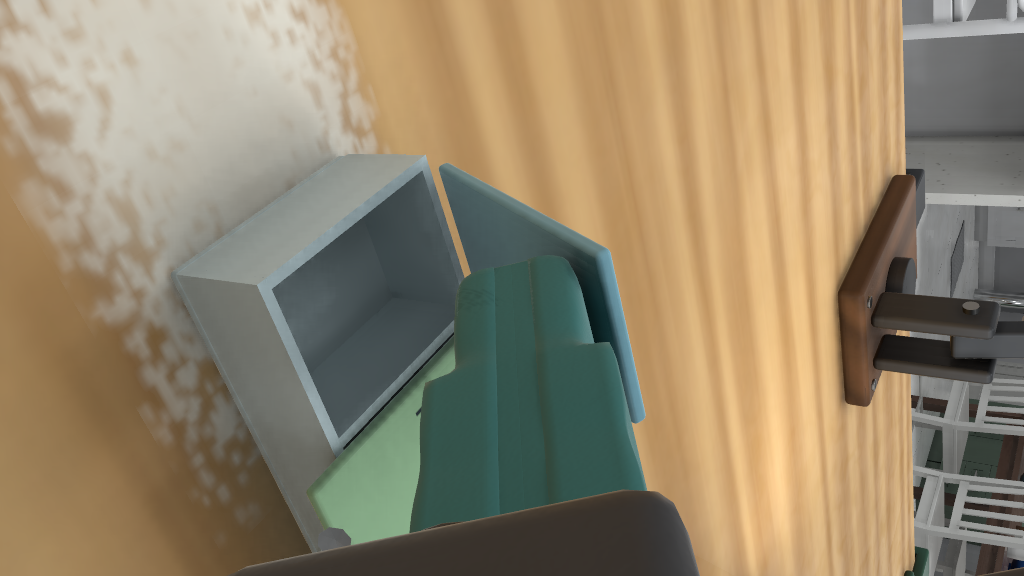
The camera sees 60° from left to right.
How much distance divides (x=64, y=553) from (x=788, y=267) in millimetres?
423

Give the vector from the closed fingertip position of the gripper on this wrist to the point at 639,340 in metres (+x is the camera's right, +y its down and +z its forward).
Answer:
(0.047, 0.014, 0.191)

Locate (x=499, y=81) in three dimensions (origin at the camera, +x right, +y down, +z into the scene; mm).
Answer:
(-4, -60, 256)

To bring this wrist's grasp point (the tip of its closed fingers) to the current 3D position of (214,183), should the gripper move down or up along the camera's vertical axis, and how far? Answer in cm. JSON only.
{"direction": "up", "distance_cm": 2.8}

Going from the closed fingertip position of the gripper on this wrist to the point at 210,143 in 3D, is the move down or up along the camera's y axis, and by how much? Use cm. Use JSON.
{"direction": "up", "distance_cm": 3.6}

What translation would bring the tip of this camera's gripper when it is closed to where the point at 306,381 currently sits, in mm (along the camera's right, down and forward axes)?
(-42, 11, 10)

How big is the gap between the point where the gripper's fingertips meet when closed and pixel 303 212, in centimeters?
5.5

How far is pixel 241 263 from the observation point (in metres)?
0.166

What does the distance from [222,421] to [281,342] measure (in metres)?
0.033

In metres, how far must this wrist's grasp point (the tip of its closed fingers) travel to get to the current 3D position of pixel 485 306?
0.021

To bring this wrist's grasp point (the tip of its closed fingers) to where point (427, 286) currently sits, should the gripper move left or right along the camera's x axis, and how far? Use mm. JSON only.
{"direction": "left", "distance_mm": 23}

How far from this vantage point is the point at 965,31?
216.6 cm

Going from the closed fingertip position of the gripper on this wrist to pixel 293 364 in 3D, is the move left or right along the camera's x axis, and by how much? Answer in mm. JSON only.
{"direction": "left", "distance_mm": 44}

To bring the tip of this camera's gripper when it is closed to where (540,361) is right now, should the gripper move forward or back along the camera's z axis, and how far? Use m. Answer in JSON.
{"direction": "back", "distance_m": 0.035}

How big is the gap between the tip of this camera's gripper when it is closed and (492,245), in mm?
29

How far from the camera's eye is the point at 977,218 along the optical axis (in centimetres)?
814.8

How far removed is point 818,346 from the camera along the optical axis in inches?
22.58

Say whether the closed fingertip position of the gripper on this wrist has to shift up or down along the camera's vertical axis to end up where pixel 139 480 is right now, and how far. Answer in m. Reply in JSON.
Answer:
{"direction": "down", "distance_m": 0.030}

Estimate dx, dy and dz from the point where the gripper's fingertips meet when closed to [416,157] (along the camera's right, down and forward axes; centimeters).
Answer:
(-2.4, -3.5, 3.3)

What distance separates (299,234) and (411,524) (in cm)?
8.3
